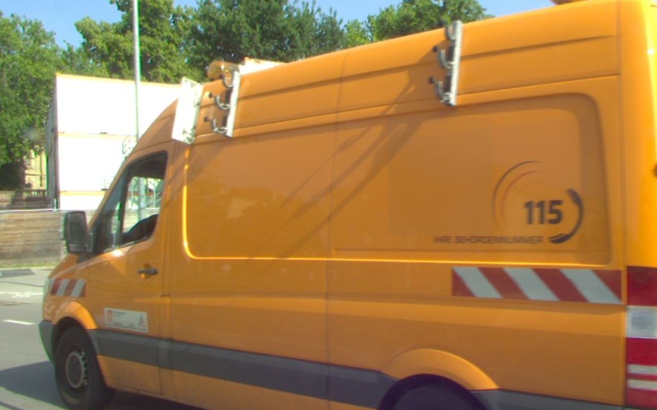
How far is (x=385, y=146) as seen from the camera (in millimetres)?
3460

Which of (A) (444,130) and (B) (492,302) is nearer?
(B) (492,302)

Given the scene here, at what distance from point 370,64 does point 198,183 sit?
158 centimetres

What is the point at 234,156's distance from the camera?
4.32 metres

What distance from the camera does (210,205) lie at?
4423 mm

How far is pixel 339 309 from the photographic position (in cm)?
350

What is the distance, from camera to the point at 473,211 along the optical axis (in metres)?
3.01

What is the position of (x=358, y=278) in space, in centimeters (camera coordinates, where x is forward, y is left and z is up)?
(345, -17, -40)

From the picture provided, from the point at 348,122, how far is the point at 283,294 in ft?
3.52

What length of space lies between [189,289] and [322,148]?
57.3 inches

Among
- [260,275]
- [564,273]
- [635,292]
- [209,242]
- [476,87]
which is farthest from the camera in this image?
[209,242]

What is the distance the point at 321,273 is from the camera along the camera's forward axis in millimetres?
3626

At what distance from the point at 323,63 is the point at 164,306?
2.05m

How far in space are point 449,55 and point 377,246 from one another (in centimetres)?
105

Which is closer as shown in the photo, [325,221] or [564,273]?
[564,273]

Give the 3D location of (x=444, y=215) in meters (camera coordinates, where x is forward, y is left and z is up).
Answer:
(3.16, -0.60, -0.05)

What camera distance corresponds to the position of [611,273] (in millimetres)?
2486

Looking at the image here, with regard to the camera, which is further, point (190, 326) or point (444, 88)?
point (190, 326)

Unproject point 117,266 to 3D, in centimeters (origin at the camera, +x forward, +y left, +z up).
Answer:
(509, 161, -46)

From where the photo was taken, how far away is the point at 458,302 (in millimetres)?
2999

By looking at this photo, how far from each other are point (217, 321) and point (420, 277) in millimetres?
1652

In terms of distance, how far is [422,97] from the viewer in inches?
130

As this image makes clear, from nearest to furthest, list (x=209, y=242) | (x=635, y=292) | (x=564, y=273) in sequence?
(x=635, y=292), (x=564, y=273), (x=209, y=242)
